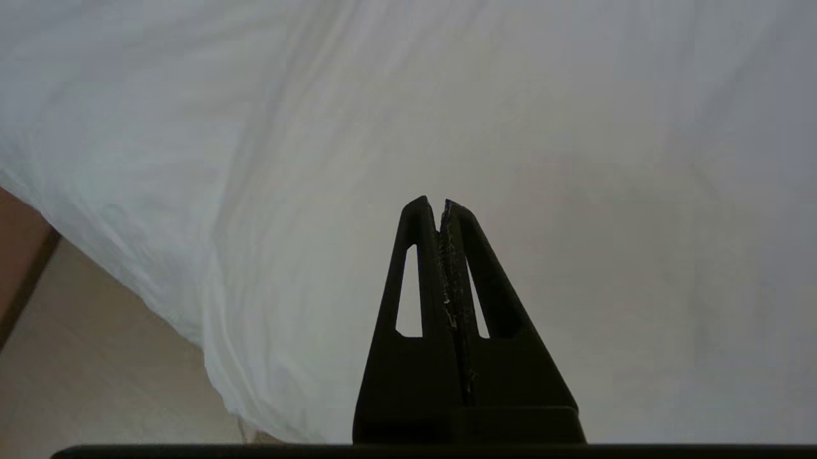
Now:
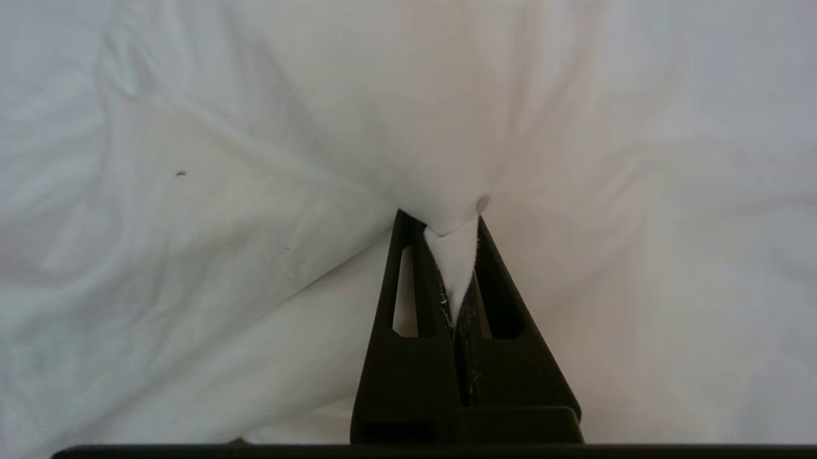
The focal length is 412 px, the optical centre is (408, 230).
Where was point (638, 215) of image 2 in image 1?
[558, 243]
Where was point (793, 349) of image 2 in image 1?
[719, 361]
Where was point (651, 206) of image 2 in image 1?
[569, 234]
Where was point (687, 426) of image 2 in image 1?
[624, 428]
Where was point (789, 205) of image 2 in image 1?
[699, 223]
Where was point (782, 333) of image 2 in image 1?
[705, 345]
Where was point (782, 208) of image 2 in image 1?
[692, 227]
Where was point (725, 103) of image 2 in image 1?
[630, 132]
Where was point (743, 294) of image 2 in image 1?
[661, 309]
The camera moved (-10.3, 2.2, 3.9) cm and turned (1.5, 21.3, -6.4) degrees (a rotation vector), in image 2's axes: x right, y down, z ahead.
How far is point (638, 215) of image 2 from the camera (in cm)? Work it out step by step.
Same point in image 1: (558, 243)
Lens distortion: small
Without the rotation = (558, 243) rotated by (-1.5, -21.3, 6.4) degrees = (396, 260)
Disparity in x = 396 - 638 = -242 px
Pixels from centre = 396 - 408 = -12 px
Depth = (focal length * move right - pixels from centre * move ahead) / disparity = (412 * (-10.3) - (-12) * 3.9) / (-242) = (-4243.6 - (-46.8)) / (-242) = -4196.8 / (-242) = 17.3 cm
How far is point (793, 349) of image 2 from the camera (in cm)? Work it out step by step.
Same point in image 1: (719, 361)
Lens distortion: too large to triangulate
Estimated depth ~ 16.3 cm
